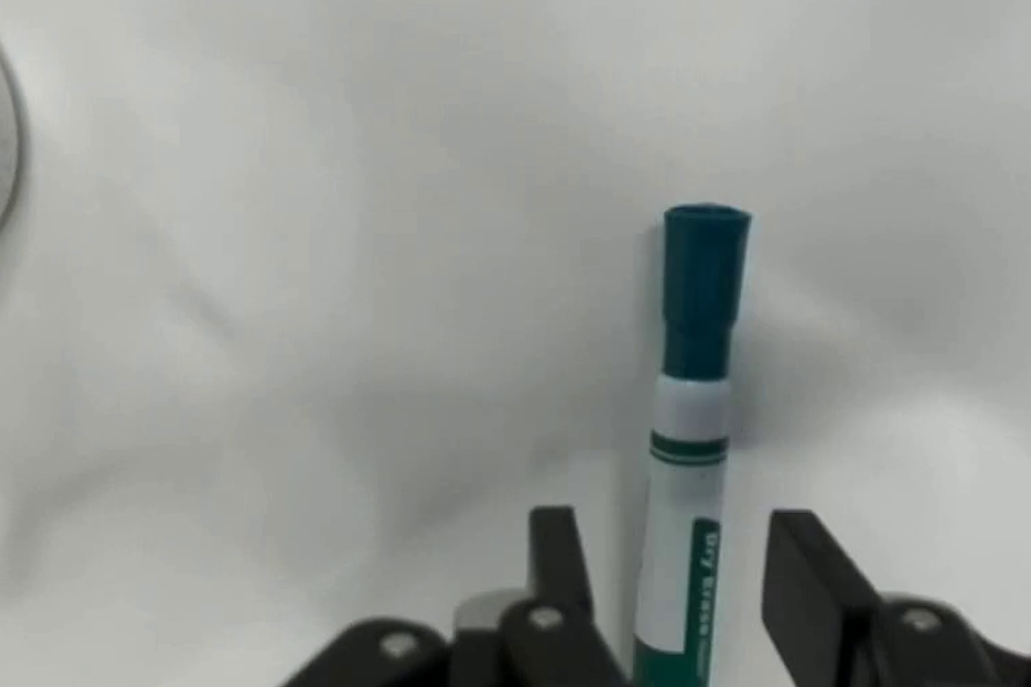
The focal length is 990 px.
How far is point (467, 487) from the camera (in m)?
0.250
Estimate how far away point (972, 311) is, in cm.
22.3
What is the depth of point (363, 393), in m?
0.247
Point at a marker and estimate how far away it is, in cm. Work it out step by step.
Location: (706, 228)
Opposite edges: (650, 472), (724, 479)
Apparent size = √((724 - 650)² + (479 - 472)²) = 74 px
Physical size ≈ 1.7 cm
Distance from the camera = focal length × physical size / apparent size = 990 × 1.7 / 74 = 22.7 cm
